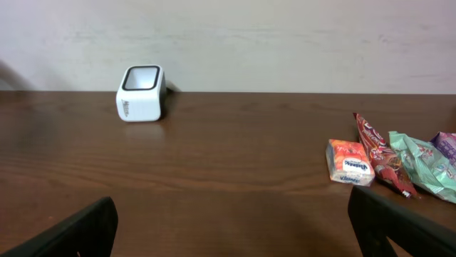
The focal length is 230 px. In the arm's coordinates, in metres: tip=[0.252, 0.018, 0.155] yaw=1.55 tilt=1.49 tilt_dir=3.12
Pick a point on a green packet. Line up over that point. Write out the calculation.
Green packet: at (420, 164)
Going straight down, the gripper lands: below the image
Error right in the image ≈ 0.248 m
Error up in the image ≈ 0.168 m
Image right, in the arm's axes = (cos(yaw), sin(yaw)) = (cos(1.55), sin(1.55)) = (0.021, 1.000)
Image up, in the arm's axes = (-sin(yaw), cos(yaw)) = (-1.000, 0.021)
Move = error right × image right + error up × image up = 0.248 × (0.021, 1.000) + 0.168 × (-1.000, 0.021) = (-0.163, 0.252) m
Goal = tip + move = (0.252, 0.018) + (-0.163, 0.252) = (0.089, 0.270) m
Distance to move = √((-0.163)² + 0.252²) = 0.300 m
Lined up before the move (within 0.02 m)? 0.300 ≥ 0.02, so no
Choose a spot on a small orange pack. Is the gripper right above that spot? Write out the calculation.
Small orange pack: at (349, 162)
Going straight down, the gripper lands: below the image
Error right in the image ≈ 0.172 m
Error up in the image ≈ 0.195 m
Image right, in the arm's axes = (cos(yaw), sin(yaw)) = (cos(1.55), sin(1.55)) = (0.021, 1.000)
Image up, in the arm's axes = (-sin(yaw), cos(yaw)) = (-1.000, 0.021)
Move = error right × image right + error up × image up = 0.172 × (0.021, 1.000) + 0.195 × (-1.000, 0.021) = (-0.191, 0.176) m
Goal = tip + move = (0.252, 0.018) + (-0.191, 0.176) = (0.061, 0.194) m
Distance to move = √((-0.191)² + 0.176²) = 0.260 m
Lined up (within 0.02 m)? 0.260 ≥ 0.02, so no
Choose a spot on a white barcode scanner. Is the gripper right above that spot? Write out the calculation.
White barcode scanner: at (140, 93)
Going straight down, the gripper lands: below the image
Error right in the image ≈ -0.175 m
Error up in the image ≈ 0.370 m
Image right, in the arm's axes = (cos(yaw), sin(yaw)) = (cos(1.55), sin(1.55)) = (0.021, 1.000)
Image up, in the arm's axes = (-sin(yaw), cos(yaw)) = (-1.000, 0.021)
Move = error right × image right + error up × image up = -0.175 × (0.021, 1.000) + 0.370 × (-1.000, 0.021) = (-0.374, -0.167) m
Goal = tip + move = (0.252, 0.018) + (-0.374, -0.167) = (-0.122, -0.149) m
Distance to move = √((-0.374)² + (-0.167)²) = 0.410 m
Lined up (within 0.02 m)? 0.410 ≥ 0.02, so no
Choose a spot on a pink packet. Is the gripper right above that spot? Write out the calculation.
Pink packet: at (448, 145)
Going straight down, the gripper lands: below the image
Error right in the image ≈ 0.310 m
Error up in the image ≈ 0.204 m
Image right, in the arm's axes = (cos(yaw), sin(yaw)) = (cos(1.55), sin(1.55)) = (0.021, 1.000)
Image up, in the arm's axes = (-sin(yaw), cos(yaw)) = (-1.000, 0.021)
Move = error right × image right + error up × image up = 0.310 × (0.021, 1.000) + 0.204 × (-1.000, 0.021) = (-0.197, 0.314) m
Goal = tip + move = (0.252, 0.018) + (-0.197, 0.314) = (0.055, 0.332) m
Distance to move = √((-0.197)² + 0.314²) = 0.371 m
Lined up (within 0.02 m)? 0.371 ≥ 0.02, so no
